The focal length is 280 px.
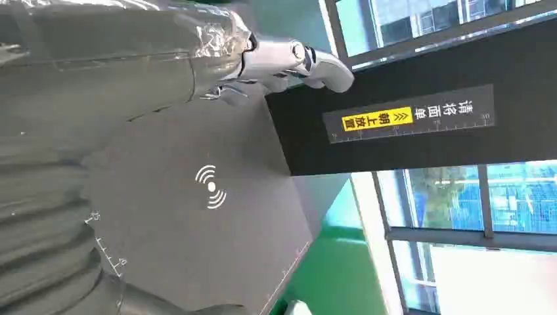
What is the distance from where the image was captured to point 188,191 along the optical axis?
317mm

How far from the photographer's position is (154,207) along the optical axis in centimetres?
27.9

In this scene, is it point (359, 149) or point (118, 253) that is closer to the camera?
point (118, 253)

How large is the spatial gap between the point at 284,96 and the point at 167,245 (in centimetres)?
26.4

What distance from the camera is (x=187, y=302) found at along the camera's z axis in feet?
0.998

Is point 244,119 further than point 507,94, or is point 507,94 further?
point 244,119

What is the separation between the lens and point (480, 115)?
31.4cm

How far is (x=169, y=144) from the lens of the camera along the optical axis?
29.8 centimetres

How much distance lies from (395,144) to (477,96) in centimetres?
10.8

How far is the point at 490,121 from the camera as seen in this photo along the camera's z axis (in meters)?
0.312

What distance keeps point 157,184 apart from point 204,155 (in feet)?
0.230

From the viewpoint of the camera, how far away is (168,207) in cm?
29.3

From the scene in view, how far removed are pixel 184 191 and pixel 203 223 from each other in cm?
4.7

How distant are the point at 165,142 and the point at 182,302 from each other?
0.172 m

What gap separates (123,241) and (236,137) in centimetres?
19.1

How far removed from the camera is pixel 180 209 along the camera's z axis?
0.306m

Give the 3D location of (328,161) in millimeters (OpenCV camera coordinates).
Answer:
(71, 4, 442)

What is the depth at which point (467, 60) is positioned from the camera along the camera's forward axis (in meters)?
0.300

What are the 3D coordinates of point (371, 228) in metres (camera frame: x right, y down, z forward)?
(1.013, 0.806, 3.237)

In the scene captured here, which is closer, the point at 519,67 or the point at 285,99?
the point at 519,67

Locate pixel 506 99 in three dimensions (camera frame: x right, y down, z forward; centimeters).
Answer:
(23.7, -6.3, 29.6)
